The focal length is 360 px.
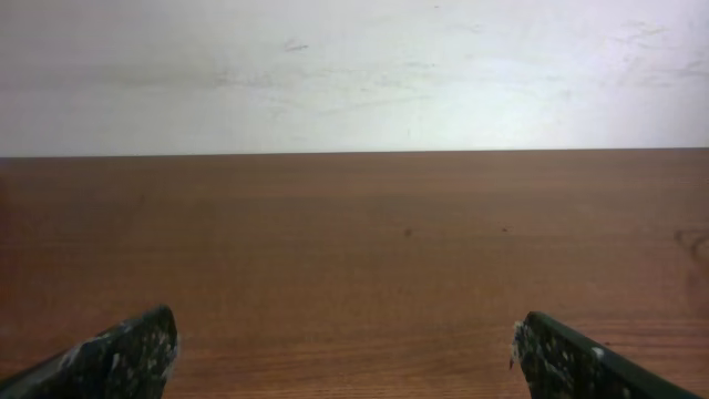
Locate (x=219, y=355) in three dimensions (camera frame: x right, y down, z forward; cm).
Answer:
(-10.7, 12.1, 28.0)

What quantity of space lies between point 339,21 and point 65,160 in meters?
0.497

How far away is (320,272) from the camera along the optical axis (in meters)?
0.364

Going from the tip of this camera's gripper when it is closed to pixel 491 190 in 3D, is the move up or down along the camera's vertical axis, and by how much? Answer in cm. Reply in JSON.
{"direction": "up", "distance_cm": 4.9}

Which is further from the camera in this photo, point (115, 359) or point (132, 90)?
point (132, 90)

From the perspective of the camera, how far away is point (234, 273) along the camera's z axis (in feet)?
1.184

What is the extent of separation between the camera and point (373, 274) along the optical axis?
0.362m

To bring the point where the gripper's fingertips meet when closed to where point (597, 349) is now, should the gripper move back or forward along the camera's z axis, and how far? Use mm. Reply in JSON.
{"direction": "back", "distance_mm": 24}

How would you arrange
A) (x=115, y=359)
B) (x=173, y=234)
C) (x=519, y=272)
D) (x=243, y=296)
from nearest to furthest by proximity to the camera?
(x=115, y=359), (x=243, y=296), (x=519, y=272), (x=173, y=234)

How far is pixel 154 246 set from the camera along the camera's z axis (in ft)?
1.294

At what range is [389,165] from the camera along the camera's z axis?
579 millimetres

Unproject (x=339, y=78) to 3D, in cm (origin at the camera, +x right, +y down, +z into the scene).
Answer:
(-2.7, -19.3, 56.7)

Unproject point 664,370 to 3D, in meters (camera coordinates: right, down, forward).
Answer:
(0.236, 0.131, 0.273)

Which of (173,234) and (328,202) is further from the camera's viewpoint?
(328,202)

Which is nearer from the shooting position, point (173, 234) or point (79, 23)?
point (173, 234)

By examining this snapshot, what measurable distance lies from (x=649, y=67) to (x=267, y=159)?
2.124ft

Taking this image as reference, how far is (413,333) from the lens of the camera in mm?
301

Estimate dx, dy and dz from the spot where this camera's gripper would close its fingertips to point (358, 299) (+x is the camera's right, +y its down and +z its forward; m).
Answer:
(0.003, 0.058, 0.237)

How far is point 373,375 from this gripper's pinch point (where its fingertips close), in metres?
0.198

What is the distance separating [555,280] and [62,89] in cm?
72.5

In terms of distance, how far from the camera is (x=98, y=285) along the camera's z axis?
1.127 feet

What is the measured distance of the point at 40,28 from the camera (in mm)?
508

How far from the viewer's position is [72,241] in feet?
1.320

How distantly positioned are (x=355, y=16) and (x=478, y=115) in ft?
0.846

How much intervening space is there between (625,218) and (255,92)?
0.552m

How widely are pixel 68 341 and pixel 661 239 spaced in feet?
1.999

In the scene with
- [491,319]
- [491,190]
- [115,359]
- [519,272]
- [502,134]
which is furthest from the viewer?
[502,134]
